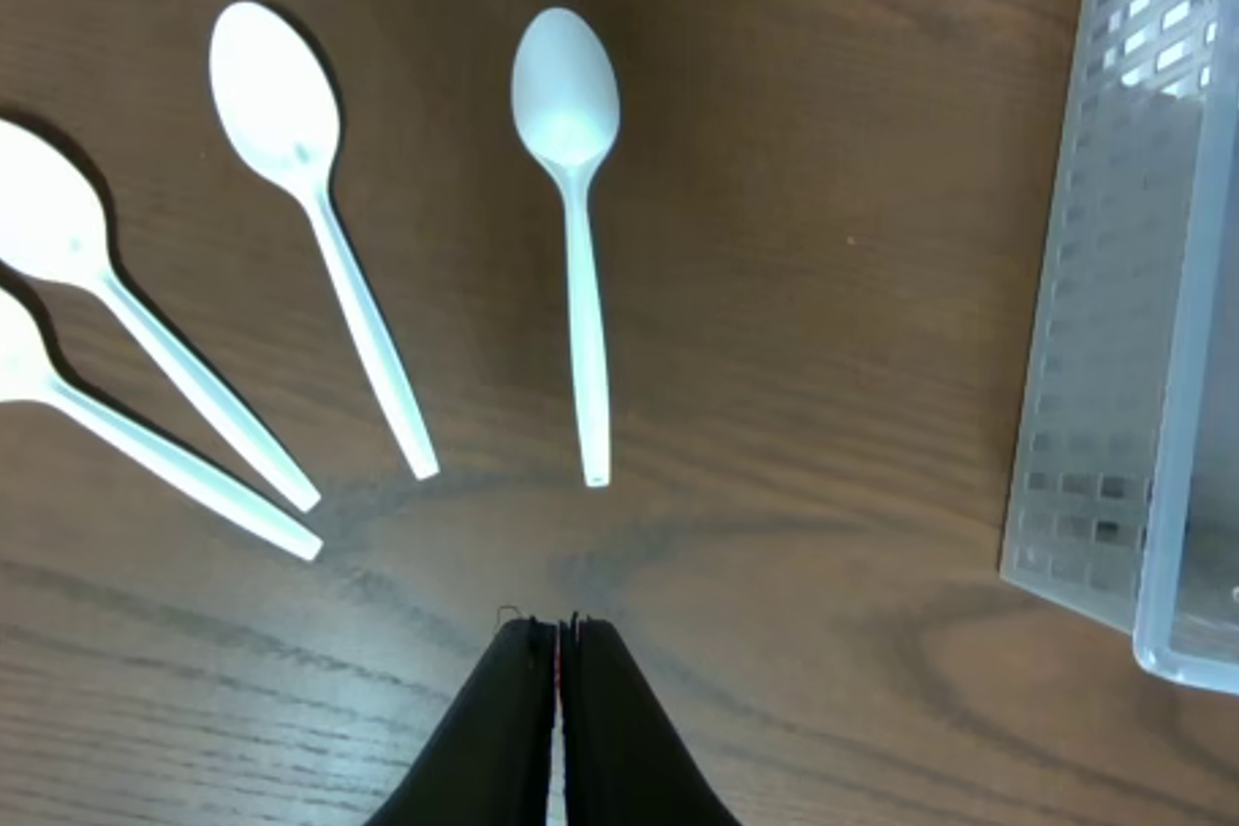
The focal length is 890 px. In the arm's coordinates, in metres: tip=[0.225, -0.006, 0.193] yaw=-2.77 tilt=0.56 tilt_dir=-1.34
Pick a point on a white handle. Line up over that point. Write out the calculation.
White handle: at (199, 479)
Spot straight below the gripper: (490, 513)
Offset right in the image ≈ -0.095 m
Offset up in the image ≈ 0.011 m
Image right, in the arm's axes = (cos(yaw), sin(yaw)) = (cos(-2.77), sin(-2.77)) = (-0.932, -0.363)
Image up, in the arm's axes = (-sin(yaw), cos(yaw)) = (0.363, -0.932)
Move = offset right × image right + offset up × image up = -0.095 × (-0.932, -0.363) + 0.011 × (0.363, -0.932) = (0.093, 0.024) m
Target = tip + move = (0.225, -0.006) + (0.093, 0.024) = (0.318, 0.018) m
Length of the move = √(0.093² + 0.024²) = 0.096 m
Lined up before the move (within 0.02 m)? 0.096 ≥ 0.02, so no
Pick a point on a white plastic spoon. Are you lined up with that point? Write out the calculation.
White plastic spoon: at (25, 194)
Spot straight below the gripper: (490, 513)
Offset right in the image ≈ -0.155 m
Offset up in the image ≈ 0.104 m
Image right, in the arm's axes = (cos(yaw), sin(yaw)) = (cos(-2.77), sin(-2.77)) = (-0.932, -0.363)
Image up, in the arm's axes = (-sin(yaw), cos(yaw)) = (0.363, -0.932)
Move = offset right × image right + offset up × image up = -0.155 × (-0.932, -0.363) + 0.104 × (0.363, -0.932) = (0.182, -0.041) m
Target = tip + move = (0.225, -0.006) + (0.182, -0.041) = (0.407, -0.047) m
Length of the move = √(0.182² + (-0.041)²) = 0.187 m
Lined up (within 0.02 m)? 0.187 ≥ 0.02, so no
